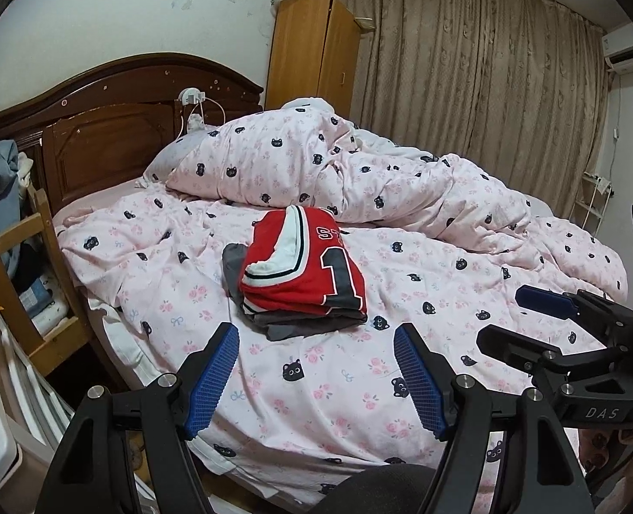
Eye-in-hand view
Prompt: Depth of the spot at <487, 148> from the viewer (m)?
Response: It's 1.711 meters away.

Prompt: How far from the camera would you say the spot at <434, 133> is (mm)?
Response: Approximately 1828 millimeters.

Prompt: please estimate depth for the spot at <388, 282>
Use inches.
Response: It's about 18.0 inches away.

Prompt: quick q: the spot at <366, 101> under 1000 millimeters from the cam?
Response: no

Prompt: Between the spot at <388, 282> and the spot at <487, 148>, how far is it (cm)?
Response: Best guess: 201.9 centimeters.

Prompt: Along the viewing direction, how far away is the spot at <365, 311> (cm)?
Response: 34.8 centimeters, roughly.

